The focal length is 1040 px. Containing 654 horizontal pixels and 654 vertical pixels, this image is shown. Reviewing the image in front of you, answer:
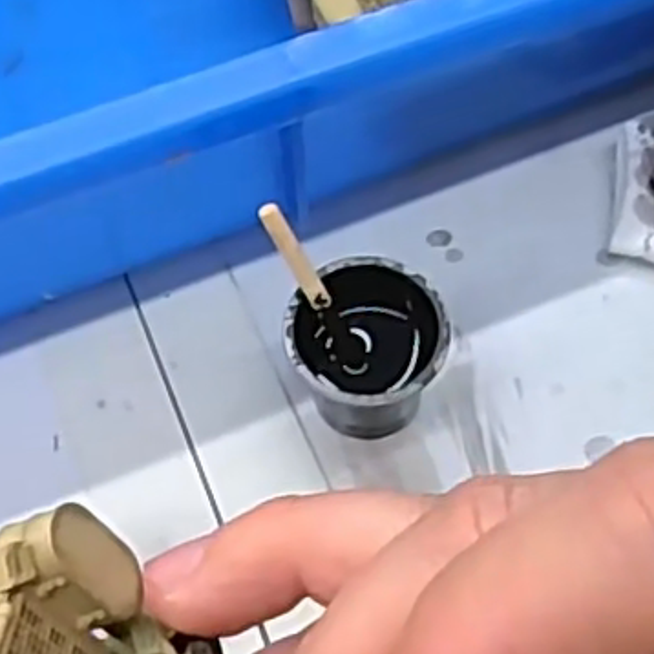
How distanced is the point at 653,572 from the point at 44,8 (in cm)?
30.0

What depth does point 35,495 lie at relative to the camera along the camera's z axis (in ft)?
0.874

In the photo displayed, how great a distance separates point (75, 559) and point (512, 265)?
0.185 m

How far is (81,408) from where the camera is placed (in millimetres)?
274

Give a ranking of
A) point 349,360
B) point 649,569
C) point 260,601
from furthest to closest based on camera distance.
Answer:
point 349,360, point 260,601, point 649,569

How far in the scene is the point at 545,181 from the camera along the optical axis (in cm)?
30.0

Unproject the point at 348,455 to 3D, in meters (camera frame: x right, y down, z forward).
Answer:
(0.005, 0.032, 0.266)

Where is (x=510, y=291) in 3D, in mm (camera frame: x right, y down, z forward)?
(50, -10, 286)

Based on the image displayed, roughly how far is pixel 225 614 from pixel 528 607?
56mm

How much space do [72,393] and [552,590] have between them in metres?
0.197

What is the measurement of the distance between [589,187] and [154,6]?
15.3 cm

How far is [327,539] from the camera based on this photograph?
141 mm

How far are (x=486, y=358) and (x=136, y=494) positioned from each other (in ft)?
0.315

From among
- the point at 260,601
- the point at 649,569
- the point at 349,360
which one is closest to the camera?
the point at 649,569

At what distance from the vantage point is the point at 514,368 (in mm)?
275

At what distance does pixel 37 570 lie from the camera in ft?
0.418

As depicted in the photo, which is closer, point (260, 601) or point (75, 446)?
point (260, 601)

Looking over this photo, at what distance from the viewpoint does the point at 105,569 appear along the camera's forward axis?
0.440 feet

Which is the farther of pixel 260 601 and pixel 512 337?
pixel 512 337

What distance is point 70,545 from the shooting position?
5.09 inches

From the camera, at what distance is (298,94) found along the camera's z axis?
227 mm

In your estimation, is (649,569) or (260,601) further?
(260,601)

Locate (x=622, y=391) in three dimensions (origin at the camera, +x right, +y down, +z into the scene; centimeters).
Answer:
(7.5, 1.6, 27.1)
